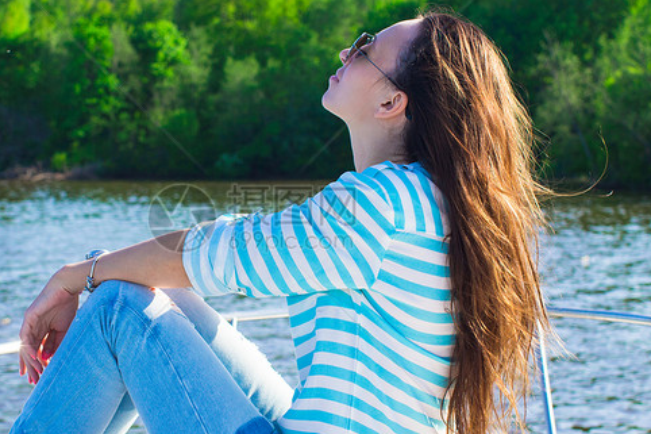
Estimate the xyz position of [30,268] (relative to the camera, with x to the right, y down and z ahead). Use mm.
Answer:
(-6458, 1124, 20277)

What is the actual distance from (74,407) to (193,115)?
4754cm

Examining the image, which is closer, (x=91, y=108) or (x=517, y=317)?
(x=517, y=317)

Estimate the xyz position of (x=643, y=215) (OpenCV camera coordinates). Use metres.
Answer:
(9.78, -0.04, 30.03)

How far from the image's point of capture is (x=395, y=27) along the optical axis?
193 cm

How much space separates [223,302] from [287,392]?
1546 centimetres

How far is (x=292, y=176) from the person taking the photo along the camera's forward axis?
47143 mm

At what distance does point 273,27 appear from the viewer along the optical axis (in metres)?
59.7

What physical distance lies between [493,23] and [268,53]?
13.9 meters

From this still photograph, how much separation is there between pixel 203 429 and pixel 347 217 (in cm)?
48

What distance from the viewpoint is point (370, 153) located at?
192 cm

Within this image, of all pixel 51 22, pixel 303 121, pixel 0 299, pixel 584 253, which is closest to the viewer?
pixel 0 299

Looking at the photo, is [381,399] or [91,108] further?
[91,108]

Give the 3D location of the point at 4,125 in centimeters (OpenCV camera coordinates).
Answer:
(-1839, -528, 5303)

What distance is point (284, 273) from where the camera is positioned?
1677 millimetres

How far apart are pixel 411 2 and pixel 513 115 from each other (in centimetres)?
5314

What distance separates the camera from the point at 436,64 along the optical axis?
186cm

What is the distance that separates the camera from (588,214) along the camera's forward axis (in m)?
31.0

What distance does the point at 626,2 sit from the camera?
4772 cm

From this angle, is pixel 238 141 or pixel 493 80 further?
pixel 238 141

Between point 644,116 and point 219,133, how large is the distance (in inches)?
826

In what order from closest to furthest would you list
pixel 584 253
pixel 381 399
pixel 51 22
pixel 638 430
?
pixel 381 399 < pixel 638 430 < pixel 584 253 < pixel 51 22

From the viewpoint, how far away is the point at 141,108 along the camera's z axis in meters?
50.0
